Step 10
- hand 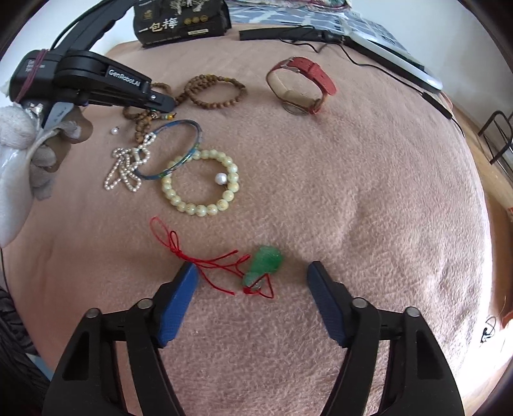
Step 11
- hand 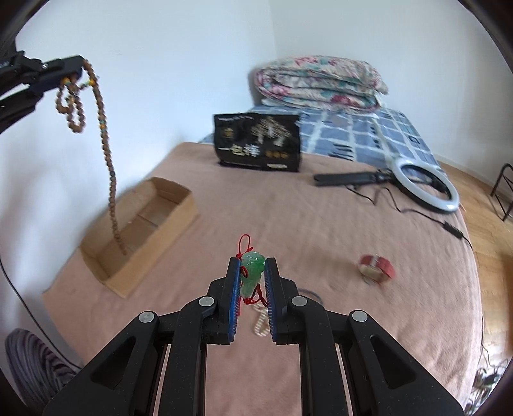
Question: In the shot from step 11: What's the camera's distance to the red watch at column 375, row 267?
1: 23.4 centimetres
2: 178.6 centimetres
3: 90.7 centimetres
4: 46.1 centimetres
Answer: 1

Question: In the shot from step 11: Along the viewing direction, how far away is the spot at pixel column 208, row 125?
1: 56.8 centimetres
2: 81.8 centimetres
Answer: 2

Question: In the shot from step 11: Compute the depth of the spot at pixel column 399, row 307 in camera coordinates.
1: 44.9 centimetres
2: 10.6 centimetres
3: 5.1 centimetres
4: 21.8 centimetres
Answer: 4

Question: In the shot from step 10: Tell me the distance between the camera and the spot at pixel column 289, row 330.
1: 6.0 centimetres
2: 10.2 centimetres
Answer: 2

